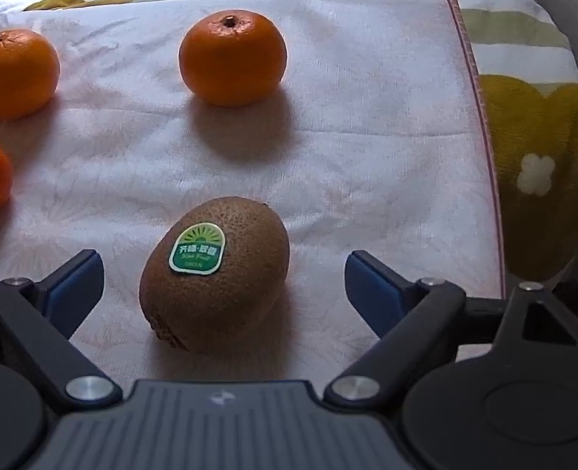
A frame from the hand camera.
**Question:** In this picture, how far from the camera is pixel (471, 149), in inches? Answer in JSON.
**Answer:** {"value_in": 8.3}

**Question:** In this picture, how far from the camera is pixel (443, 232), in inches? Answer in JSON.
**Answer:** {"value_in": 7.4}

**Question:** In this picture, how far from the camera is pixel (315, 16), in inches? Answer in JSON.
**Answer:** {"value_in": 11.0}

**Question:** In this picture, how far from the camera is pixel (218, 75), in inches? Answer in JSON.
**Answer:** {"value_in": 8.4}

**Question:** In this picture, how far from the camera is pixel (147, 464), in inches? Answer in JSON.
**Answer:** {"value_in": 1.9}

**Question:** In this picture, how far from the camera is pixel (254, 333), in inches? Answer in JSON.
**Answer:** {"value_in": 6.7}

